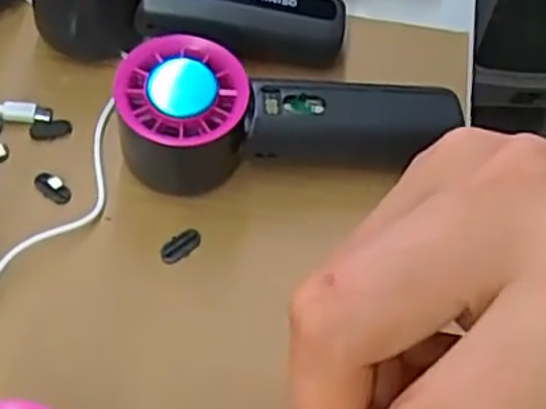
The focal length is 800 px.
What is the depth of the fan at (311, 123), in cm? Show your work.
Endpoints: (122, 59), (457, 127)
Actual size ~ 15.8 cm
Size in pixels = sqrt((457 - 122)**2 + (127 - 59)**2) = 342 px
Depth = focal length * actual size / size in pixels = 800 * 15.8 / 342 = 37.0 cm
